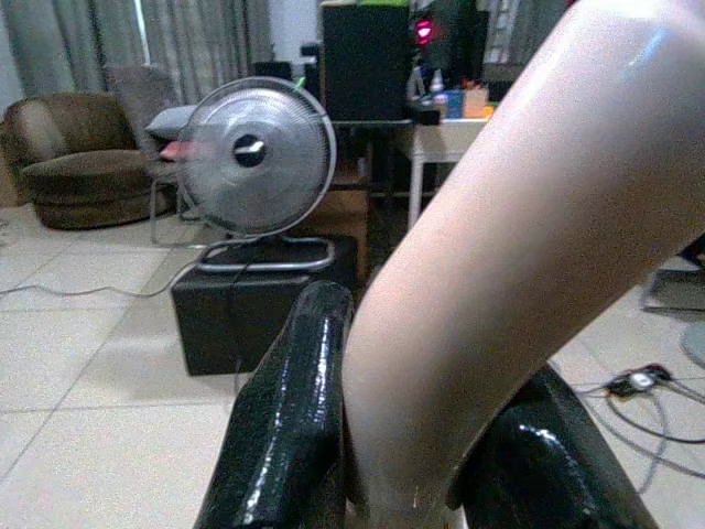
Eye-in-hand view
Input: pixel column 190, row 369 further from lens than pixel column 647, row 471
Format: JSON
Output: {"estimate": true}
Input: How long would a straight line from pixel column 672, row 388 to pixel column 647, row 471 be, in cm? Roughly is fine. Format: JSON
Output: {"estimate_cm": 31}
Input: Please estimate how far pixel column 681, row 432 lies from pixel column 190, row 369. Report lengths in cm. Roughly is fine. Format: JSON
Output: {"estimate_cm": 120}
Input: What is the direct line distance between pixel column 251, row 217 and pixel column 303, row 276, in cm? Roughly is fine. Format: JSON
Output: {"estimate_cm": 20}
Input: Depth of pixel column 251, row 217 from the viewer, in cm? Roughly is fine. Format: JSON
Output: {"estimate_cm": 114}
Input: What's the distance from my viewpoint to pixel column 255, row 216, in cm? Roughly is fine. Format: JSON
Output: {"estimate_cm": 114}
